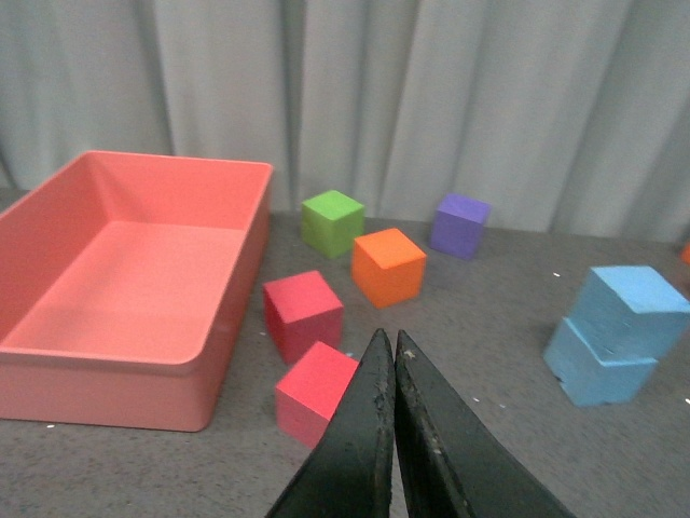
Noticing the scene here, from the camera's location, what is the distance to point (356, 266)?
52.1 centimetres

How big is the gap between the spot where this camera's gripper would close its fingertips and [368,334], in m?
0.369

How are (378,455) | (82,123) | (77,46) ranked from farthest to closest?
(82,123), (77,46), (378,455)

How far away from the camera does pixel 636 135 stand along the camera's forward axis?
1.891ft

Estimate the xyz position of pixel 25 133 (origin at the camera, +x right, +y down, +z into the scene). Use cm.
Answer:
(-46.8, -19.3, 62.5)

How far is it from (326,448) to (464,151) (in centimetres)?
60.9

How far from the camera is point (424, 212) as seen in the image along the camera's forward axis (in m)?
0.662

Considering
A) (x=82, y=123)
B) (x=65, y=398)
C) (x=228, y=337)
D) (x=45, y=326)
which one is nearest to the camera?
(x=65, y=398)

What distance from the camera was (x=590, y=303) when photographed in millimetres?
389

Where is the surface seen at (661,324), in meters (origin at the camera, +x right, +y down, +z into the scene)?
(0.263, 0.049, 0.353)

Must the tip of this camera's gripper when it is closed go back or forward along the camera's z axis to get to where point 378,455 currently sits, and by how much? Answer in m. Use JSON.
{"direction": "back", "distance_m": 0.039}

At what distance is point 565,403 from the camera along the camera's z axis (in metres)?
0.412

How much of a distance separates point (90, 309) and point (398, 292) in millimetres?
344

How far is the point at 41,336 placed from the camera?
1.419 feet

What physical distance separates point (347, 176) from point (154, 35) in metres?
0.310

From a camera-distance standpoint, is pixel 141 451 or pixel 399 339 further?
pixel 141 451

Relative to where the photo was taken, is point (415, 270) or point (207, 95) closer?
point (415, 270)

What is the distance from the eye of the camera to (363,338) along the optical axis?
46.1cm

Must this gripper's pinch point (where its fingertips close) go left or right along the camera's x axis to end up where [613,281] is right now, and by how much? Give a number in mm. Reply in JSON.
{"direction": "right", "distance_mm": 225}

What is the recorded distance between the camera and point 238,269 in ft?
1.337

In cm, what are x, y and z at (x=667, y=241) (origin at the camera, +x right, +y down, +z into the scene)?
(51.4, -3.8, 67.7)

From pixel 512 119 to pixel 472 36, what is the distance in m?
0.122

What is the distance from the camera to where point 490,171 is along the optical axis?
2.039 ft

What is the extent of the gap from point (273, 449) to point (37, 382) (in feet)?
0.605

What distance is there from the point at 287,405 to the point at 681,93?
602 millimetres

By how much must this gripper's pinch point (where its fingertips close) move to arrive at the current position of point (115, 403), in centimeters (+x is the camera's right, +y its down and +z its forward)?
(-18.6, 8.8, 22.7)

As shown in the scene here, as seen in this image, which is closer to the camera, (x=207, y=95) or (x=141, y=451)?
(x=141, y=451)
